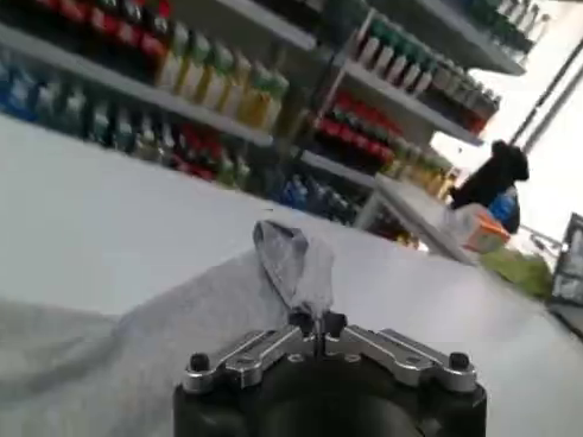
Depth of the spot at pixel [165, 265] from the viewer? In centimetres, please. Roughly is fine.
39 centimetres.

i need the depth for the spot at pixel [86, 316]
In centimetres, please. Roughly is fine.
Somewhere near 29 centimetres.

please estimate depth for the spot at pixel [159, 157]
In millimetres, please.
That's 1296 millimetres.

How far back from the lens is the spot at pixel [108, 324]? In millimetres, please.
294 millimetres, roughly.

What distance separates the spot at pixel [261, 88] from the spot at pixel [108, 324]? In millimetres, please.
About 1163 millimetres.

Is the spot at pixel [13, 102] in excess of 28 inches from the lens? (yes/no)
yes

